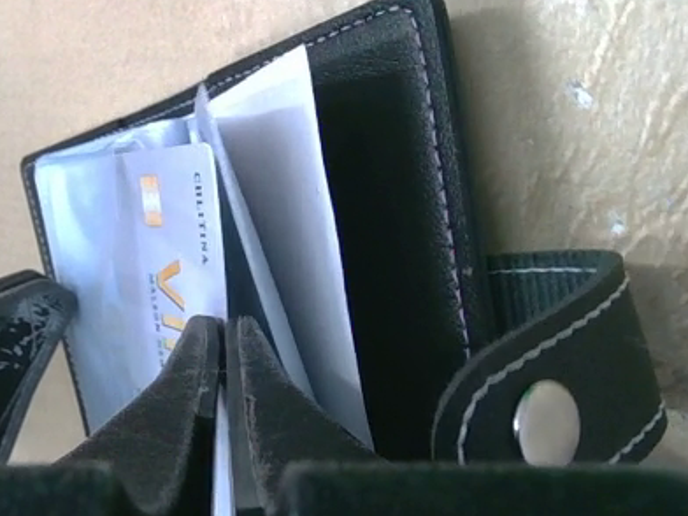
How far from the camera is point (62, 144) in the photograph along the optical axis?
196mm

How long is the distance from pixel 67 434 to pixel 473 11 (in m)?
0.208

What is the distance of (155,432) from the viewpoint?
8.5 cm

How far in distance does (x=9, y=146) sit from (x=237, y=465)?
18.8cm

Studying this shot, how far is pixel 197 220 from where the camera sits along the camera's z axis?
147mm

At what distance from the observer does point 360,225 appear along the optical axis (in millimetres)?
131

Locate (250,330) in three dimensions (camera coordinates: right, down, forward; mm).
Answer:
(-16, 12, 130)

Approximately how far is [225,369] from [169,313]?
0.055 metres

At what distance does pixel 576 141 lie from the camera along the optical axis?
118 millimetres

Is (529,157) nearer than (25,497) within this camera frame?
No

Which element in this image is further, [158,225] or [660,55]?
[158,225]

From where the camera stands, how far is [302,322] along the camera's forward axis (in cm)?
13.8

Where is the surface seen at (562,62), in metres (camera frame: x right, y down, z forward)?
(0.031, -0.028, 0.116)

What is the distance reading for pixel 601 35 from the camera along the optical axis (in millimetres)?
112

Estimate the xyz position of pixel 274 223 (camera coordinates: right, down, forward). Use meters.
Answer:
(-0.013, -0.006, 0.137)

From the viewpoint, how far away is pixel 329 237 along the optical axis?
12.9 centimetres

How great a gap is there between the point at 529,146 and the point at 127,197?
0.091 metres

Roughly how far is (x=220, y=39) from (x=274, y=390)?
0.282 ft

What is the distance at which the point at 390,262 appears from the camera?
0.129 meters

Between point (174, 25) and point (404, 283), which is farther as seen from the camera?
point (174, 25)

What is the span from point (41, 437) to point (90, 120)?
13.8 cm

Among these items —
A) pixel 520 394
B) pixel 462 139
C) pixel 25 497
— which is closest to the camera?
pixel 25 497

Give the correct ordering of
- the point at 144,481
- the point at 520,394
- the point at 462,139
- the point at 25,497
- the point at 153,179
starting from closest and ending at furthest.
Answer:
the point at 25,497, the point at 144,481, the point at 520,394, the point at 462,139, the point at 153,179
